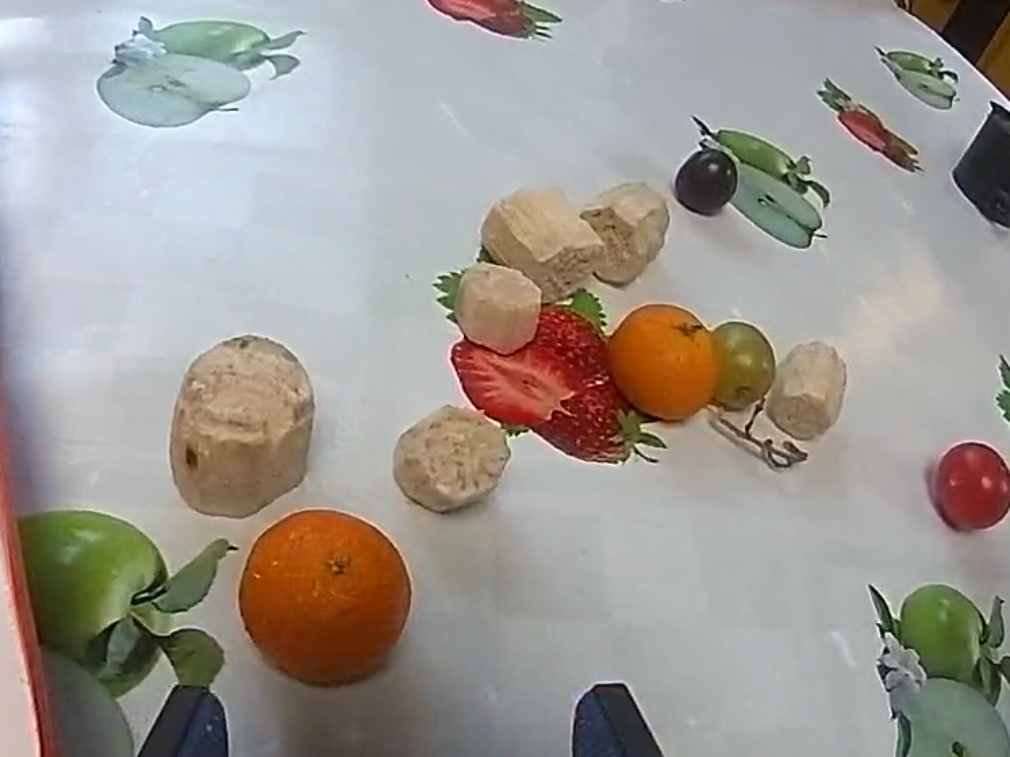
Prompt: In a re-render with exponential distance fog, which would show stronger contrast, the red tomato at [968, 485] or the orange at [322, 595]?
A: the orange
B: the red tomato
Response: A

Prompt: Would tapping the orange at [322, 595] from the left move it closer to the middle of the image?
A: yes
B: no
Response: A

Prompt: Which way, left or right, would the red tomato at [968, 485] travel in the picture if someone kicked it straight away from the orange at [322, 595]?
A: right
B: left
Response: A

